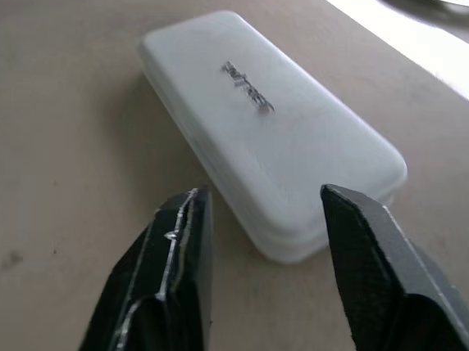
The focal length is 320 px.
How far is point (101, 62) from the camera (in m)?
0.265
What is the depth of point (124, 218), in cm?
17.4
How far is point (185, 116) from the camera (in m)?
0.193
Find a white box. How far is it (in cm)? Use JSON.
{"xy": [270, 125], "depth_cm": 16.9}
